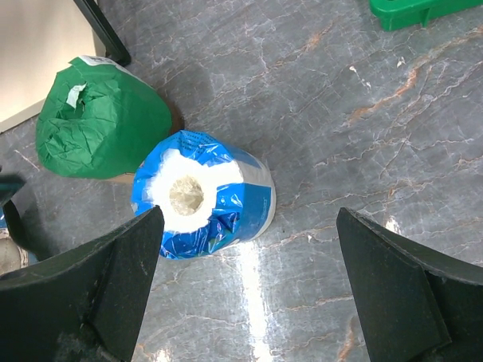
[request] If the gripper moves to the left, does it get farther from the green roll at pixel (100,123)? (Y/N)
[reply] N.
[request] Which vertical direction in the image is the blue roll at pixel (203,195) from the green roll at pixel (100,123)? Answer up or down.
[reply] down
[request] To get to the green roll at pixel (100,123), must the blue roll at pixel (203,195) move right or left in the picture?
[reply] left
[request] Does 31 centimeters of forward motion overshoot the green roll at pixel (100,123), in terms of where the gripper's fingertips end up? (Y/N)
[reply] Y.
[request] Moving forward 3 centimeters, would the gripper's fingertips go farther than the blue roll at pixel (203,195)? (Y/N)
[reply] N.
